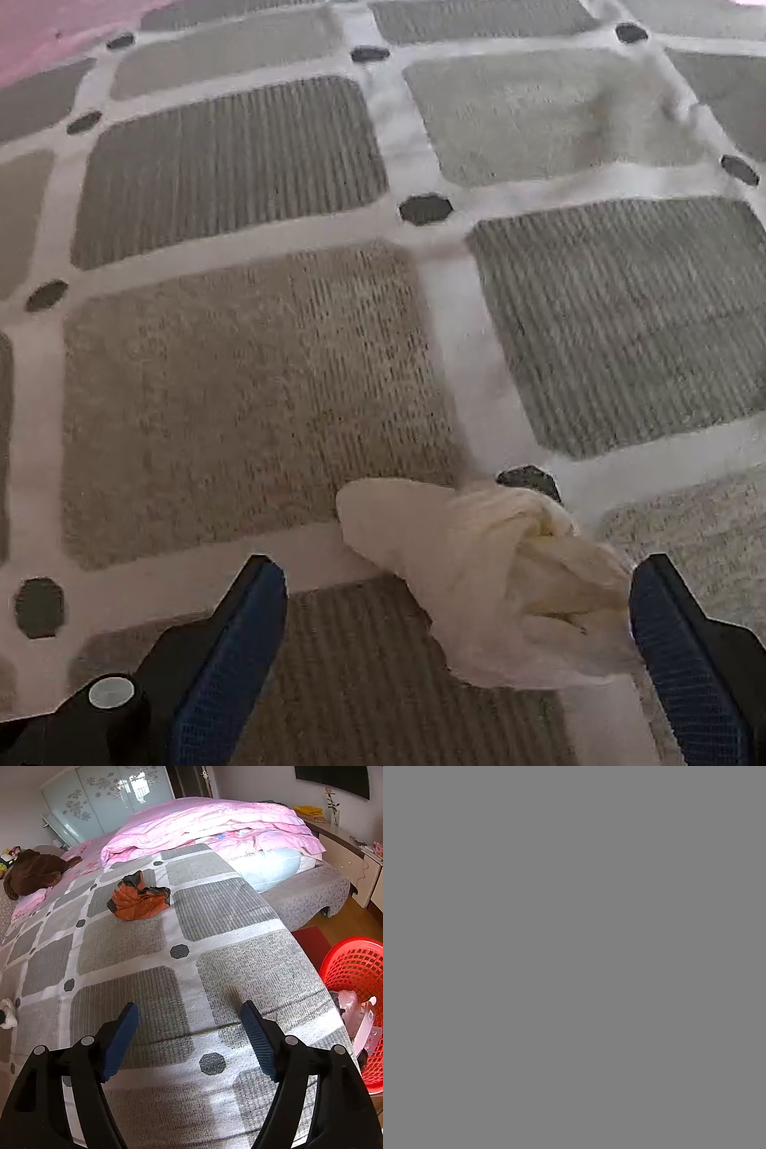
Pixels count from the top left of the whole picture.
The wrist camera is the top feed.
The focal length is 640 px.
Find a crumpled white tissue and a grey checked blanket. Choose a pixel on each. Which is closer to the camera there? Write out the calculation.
Crumpled white tissue: pixel (507, 586), depth ≈ 12.1 cm
Grey checked blanket: pixel (248, 383), depth ≈ 16.5 cm
Comparison: 12.1 < 16.5
Answer: crumpled white tissue
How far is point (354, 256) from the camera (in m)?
0.187
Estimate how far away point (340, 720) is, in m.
0.127
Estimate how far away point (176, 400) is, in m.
0.161
